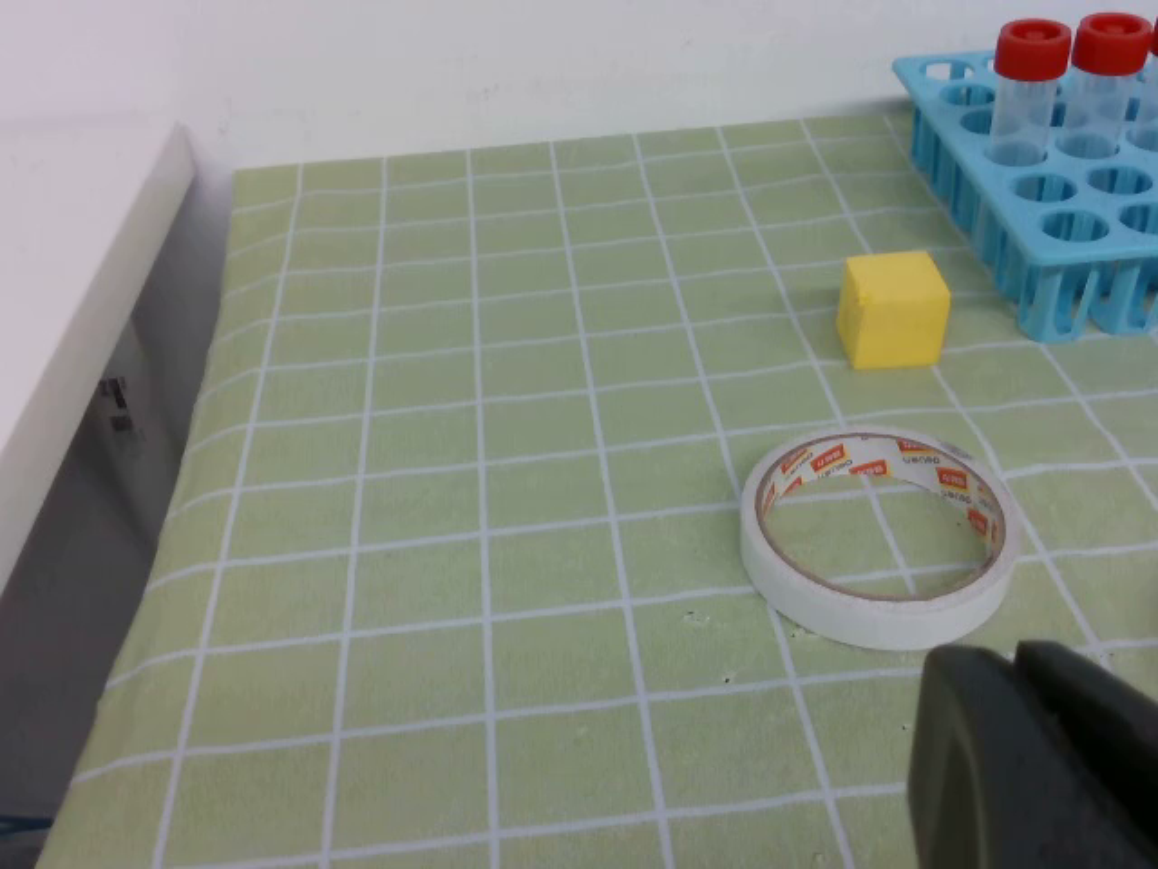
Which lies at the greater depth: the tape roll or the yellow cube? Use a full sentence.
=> Between the tape roll and the yellow cube, the greater distance from the camera belongs to the yellow cube.
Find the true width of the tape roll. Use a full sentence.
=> The real width of the tape roll is roughly 9.5 centimeters.
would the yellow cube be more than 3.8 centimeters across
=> Yep
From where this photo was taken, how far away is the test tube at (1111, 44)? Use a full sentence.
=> The depth at the test tube at (1111, 44) is 49.2 centimeters.
